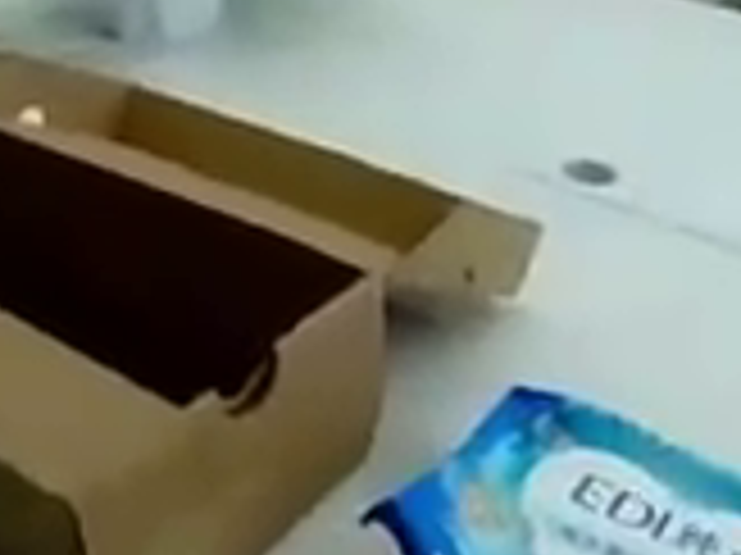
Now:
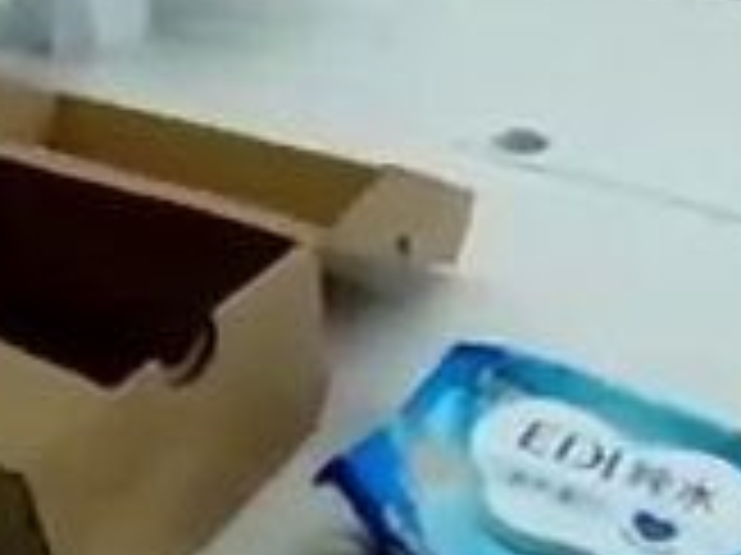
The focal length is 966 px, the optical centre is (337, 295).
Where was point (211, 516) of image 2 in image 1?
[252, 542]
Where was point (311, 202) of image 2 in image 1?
[378, 224]
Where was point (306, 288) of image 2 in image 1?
[371, 320]
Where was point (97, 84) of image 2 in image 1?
[167, 77]
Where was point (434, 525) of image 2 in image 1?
out of view
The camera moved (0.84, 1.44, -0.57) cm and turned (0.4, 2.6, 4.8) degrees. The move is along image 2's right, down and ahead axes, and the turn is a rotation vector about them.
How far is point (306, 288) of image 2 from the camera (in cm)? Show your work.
In image 1: (371, 320)
Lens distortion: small
Without the rotation = (371, 320) rotated by (-0.4, -2.6, -4.8) degrees = (329, 326)
Disparity in y = 326 - 288 = 38 px
Pixels from centre = 326 - 295 = 31 px
Depth = (focal length * move down - pixels from centre * move ahead) / disparity = (966 * 1.44 - 31 * (-0.57)) / 38 = (1391.04 - (-17.67)) / 38 = 1408.71 / 38 = 37.1 cm
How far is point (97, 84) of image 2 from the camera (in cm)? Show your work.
In image 1: (167, 77)
Lens distortion: too large to triangulate
Depth by eye ~ 78.5 cm
